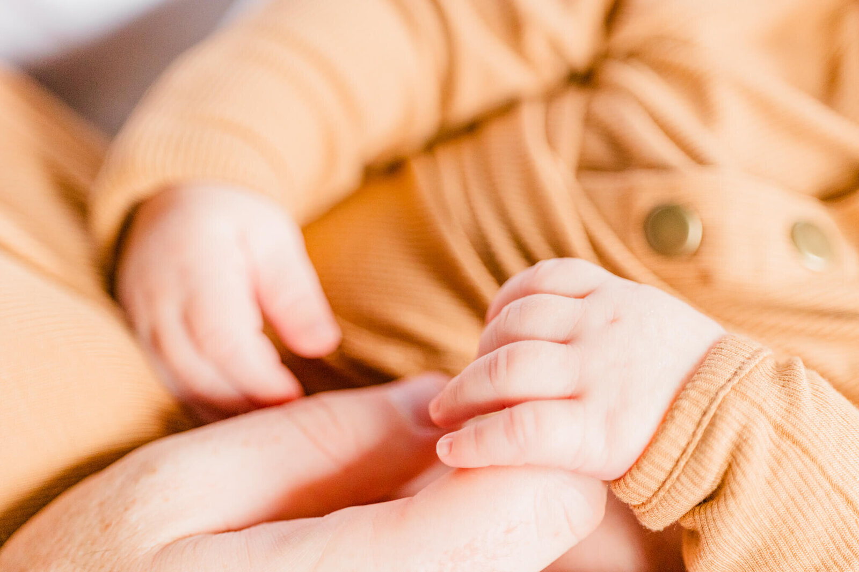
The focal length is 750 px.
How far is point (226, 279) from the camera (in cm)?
20.2
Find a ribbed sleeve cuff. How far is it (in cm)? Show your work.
Position in the image: (682, 438)
Edge pixels: (641, 520), (741, 337)
Span in pixels = sqrt((741 - 641)^2 + (520 - 337)^2) = 209 px
True span ≈ 4.6 cm
Depth = focal length * true span / span in pixels = 750 * 4.6 / 209 = 16.5 cm
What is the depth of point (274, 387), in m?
0.204
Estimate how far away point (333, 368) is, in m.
0.230
